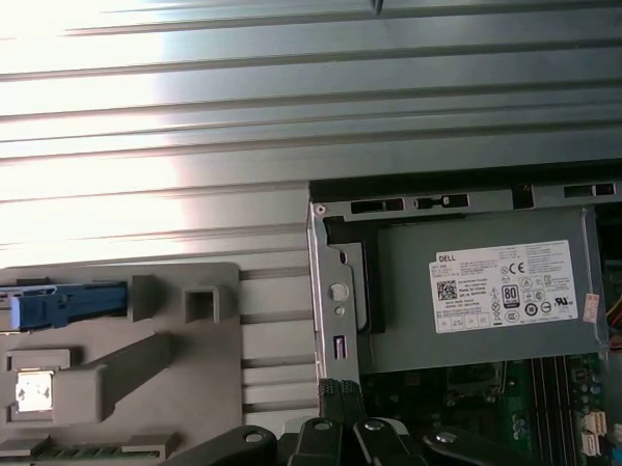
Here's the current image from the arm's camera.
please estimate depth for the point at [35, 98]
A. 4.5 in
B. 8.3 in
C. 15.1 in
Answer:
C.
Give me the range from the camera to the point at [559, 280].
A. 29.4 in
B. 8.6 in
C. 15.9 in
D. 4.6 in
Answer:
B.
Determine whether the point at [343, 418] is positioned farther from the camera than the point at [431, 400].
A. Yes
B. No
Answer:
B.
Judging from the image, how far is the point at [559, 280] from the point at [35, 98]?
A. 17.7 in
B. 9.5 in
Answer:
A.
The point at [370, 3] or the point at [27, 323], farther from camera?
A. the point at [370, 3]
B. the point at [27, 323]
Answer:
A.
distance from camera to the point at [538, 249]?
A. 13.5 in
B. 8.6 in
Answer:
B.
